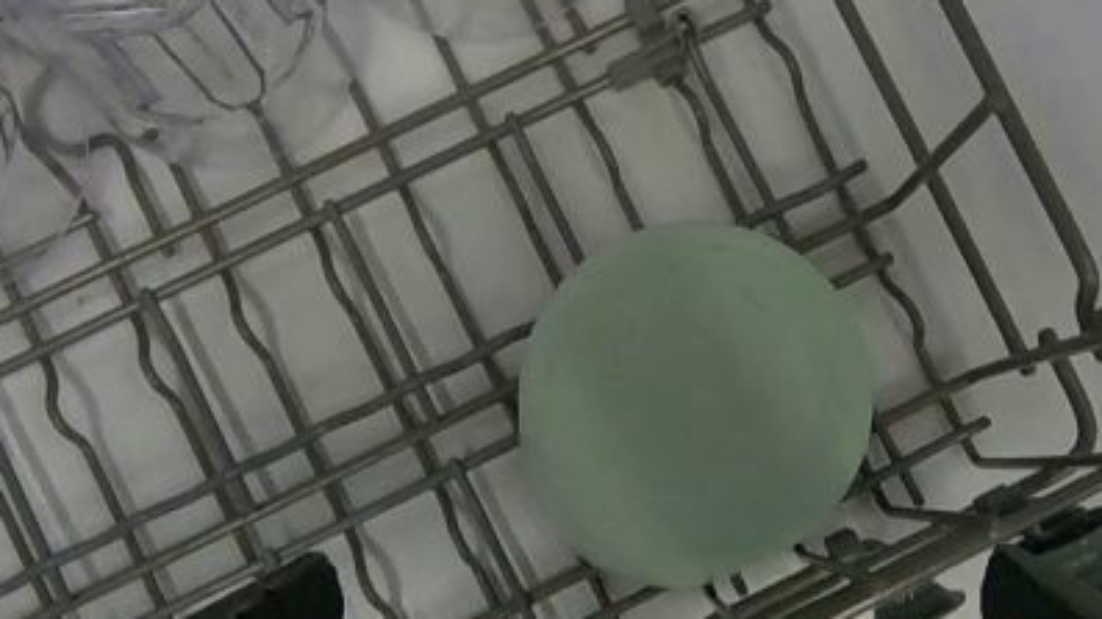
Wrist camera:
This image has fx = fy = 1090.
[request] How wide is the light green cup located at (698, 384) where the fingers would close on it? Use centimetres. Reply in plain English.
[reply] roughly 6.1 centimeters
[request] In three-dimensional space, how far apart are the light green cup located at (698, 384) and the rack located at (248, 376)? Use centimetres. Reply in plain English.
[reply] I'd say 18.6 centimeters.
